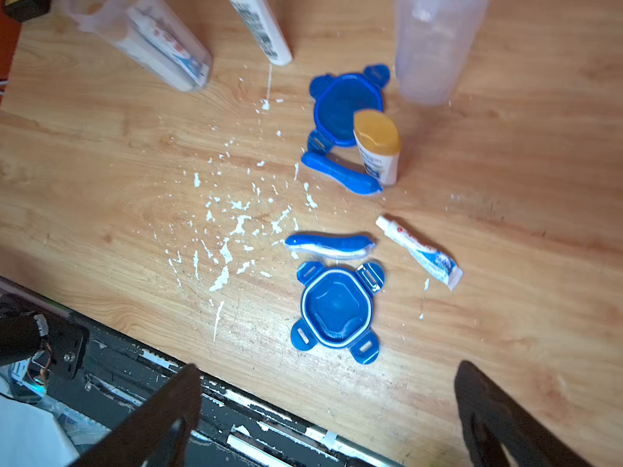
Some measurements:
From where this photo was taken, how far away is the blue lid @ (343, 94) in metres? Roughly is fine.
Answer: 0.33
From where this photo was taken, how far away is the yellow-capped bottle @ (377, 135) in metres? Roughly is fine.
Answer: 0.20
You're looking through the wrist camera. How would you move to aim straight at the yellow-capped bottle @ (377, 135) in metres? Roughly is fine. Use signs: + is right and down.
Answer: (0.03, -0.06)
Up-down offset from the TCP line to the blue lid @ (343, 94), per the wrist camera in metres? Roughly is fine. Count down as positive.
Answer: -0.08
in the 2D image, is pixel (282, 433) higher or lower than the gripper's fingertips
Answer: lower
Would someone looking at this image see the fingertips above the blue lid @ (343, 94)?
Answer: no
